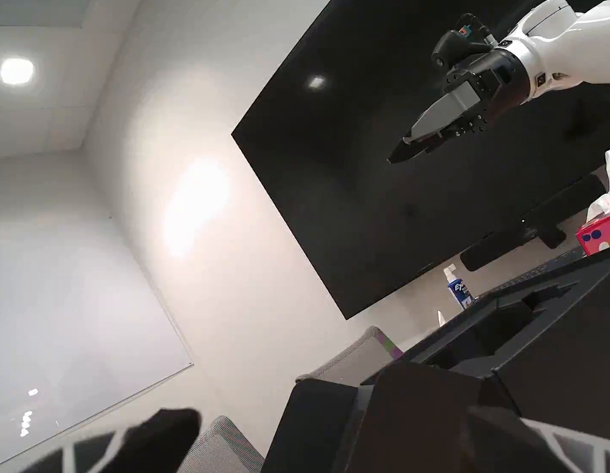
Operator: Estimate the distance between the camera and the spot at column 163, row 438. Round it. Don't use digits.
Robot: Nine centimetres.
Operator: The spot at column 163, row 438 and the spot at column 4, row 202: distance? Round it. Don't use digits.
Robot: Three hundred ten centimetres.
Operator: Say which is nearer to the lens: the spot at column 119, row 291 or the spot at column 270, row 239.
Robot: The spot at column 270, row 239.
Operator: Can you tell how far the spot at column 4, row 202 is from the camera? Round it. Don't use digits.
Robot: Two hundred fifty-four centimetres.
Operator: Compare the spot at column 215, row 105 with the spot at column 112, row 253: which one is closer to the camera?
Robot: The spot at column 215, row 105.
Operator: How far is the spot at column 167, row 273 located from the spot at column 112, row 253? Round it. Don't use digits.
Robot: Forty-five centimetres.
